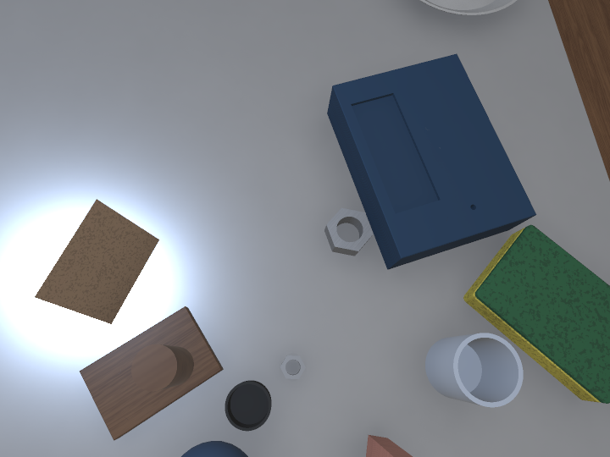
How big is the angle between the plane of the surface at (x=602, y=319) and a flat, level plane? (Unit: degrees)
0

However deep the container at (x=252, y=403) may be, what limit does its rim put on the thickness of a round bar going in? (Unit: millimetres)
28

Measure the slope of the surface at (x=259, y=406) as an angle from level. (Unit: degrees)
0

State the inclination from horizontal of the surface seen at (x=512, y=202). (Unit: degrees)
0

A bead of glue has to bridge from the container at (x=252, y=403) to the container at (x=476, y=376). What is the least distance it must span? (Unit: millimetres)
116

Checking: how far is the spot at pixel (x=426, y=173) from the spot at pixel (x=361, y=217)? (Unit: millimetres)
60

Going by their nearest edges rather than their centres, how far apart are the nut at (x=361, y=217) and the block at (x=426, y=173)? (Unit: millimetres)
5

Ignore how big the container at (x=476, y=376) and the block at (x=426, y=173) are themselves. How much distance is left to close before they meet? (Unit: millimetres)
63

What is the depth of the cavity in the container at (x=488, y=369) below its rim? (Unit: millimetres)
52

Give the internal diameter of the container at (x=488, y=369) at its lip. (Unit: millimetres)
39

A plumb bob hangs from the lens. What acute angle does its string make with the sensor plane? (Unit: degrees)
73

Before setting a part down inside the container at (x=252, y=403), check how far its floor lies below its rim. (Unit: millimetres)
16

